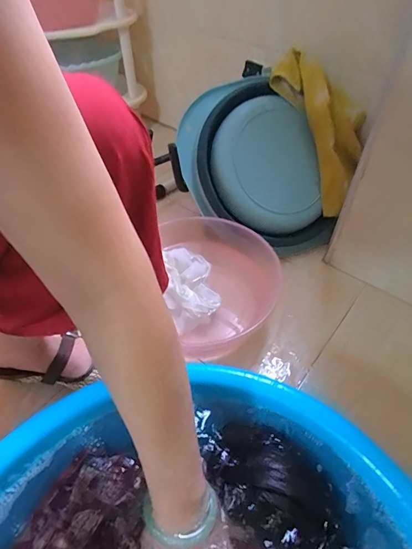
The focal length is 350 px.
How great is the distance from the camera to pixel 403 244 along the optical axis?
2.155ft

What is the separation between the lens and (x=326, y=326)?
0.648 meters

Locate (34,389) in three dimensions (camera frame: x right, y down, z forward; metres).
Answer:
(-0.274, 0.185, 0.559)

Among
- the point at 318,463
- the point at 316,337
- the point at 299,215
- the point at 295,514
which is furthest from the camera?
the point at 299,215

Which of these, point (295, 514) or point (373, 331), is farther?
point (373, 331)

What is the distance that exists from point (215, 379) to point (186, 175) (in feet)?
1.405

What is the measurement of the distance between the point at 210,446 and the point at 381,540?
17.9 cm

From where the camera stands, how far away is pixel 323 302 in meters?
0.678

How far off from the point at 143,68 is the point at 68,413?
969 millimetres

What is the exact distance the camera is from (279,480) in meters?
0.339

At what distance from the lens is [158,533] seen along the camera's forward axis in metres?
0.311

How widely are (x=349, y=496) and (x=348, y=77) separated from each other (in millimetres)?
823

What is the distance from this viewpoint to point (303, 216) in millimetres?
716

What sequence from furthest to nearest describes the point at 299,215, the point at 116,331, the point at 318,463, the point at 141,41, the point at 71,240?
the point at 141,41, the point at 299,215, the point at 318,463, the point at 116,331, the point at 71,240

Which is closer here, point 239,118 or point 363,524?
point 363,524

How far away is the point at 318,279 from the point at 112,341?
22.40 inches

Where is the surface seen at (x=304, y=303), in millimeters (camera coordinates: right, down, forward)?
(190, 56, 673)

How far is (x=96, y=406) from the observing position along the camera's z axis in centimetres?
39.7

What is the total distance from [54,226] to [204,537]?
0.985ft

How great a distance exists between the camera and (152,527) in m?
0.314

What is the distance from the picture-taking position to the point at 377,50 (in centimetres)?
60.9

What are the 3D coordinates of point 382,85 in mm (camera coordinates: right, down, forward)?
(339, -362, 670)
